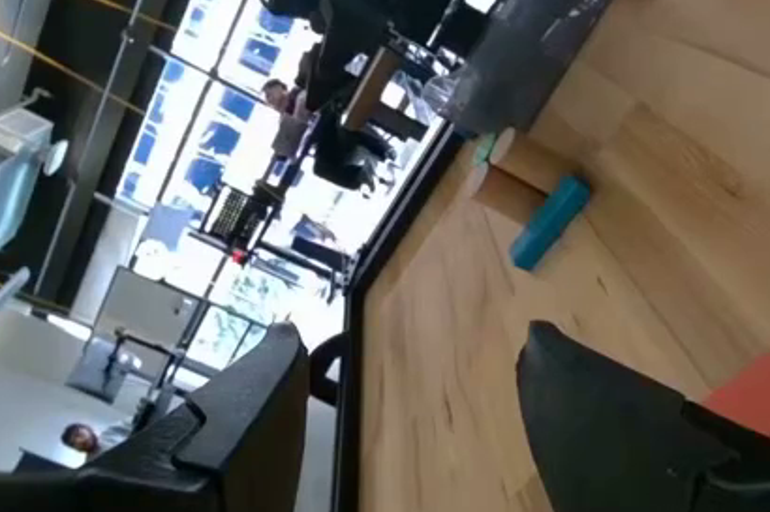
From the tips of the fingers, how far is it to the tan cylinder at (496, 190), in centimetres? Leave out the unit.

37.1

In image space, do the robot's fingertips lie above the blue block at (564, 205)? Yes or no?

no

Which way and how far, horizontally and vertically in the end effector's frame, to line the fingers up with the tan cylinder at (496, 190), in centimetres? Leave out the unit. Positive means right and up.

+9.6, -6.0

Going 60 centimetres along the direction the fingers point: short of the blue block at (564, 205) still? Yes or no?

no

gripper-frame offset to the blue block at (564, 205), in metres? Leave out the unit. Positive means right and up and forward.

+0.127, -0.054, +0.291

